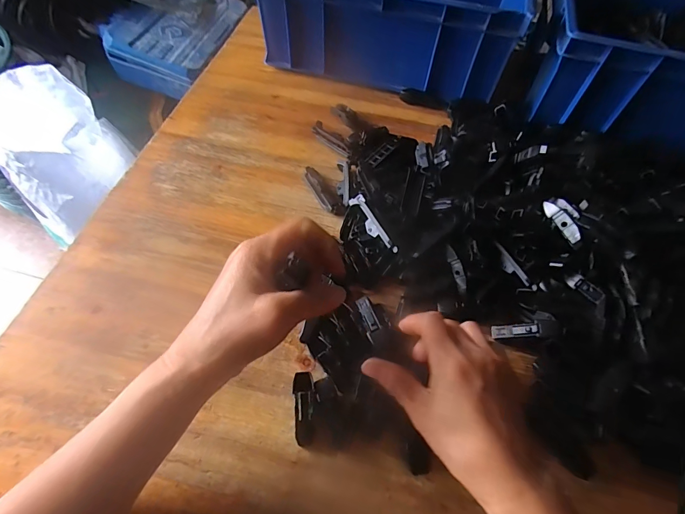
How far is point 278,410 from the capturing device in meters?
0.298

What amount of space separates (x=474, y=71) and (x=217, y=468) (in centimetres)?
50.8

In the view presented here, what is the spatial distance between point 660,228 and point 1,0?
1.464 metres

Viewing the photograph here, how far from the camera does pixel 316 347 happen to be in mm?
318

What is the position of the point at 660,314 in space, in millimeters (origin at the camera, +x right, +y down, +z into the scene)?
(255, 46, 300)

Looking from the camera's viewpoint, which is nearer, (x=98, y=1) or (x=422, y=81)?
(x=422, y=81)

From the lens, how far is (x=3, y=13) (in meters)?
0.973

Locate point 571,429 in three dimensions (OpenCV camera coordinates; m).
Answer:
(0.175, 0.132, 0.287)

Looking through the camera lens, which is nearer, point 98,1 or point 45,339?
point 45,339

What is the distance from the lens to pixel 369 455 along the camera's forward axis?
0.282 metres

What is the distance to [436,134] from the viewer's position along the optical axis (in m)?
0.478

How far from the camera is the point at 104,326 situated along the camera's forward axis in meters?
0.333

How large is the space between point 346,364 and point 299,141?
289 millimetres

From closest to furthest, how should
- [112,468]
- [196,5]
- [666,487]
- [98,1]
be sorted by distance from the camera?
[112,468] < [666,487] < [98,1] < [196,5]

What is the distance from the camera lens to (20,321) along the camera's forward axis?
1.092 feet

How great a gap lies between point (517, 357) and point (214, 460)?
0.260 m

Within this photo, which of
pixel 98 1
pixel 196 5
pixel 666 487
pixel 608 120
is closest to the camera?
pixel 666 487

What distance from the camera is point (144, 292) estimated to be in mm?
357

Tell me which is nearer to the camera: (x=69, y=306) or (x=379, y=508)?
(x=379, y=508)

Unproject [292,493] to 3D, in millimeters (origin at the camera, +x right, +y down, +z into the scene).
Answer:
(-36, 171, 270)

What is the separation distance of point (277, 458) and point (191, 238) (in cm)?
22.4

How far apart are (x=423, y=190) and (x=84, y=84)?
4.067 feet

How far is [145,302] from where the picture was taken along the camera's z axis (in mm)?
353
